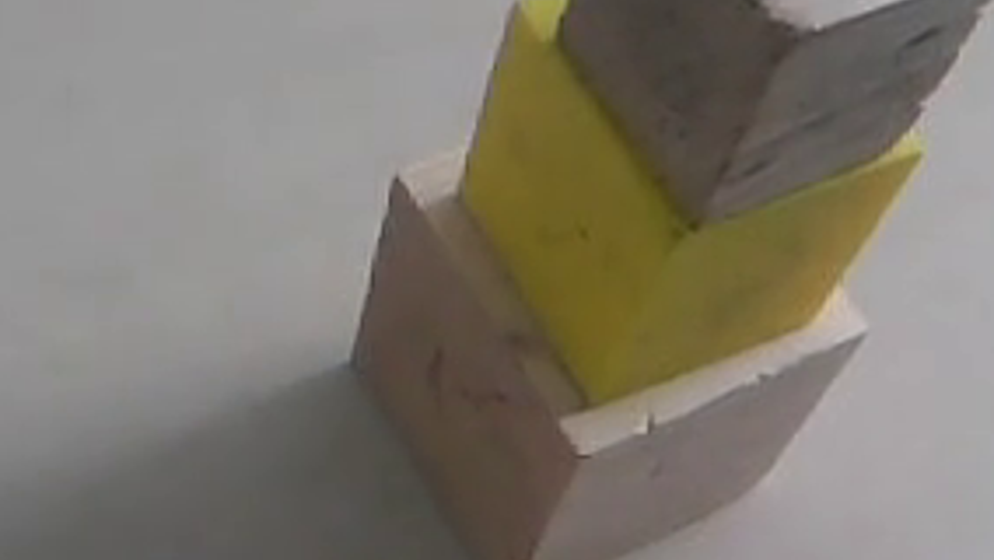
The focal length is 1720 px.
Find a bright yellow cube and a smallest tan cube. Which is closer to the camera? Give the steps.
Bright yellow cube: pixel (638, 292), depth ≈ 32.6 cm
Smallest tan cube: pixel (554, 484), depth ≈ 36.9 cm
Compare the depths: 32.6 < 36.9
Answer: bright yellow cube
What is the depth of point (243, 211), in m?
0.462
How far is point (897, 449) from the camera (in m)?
0.470
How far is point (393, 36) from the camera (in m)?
0.503
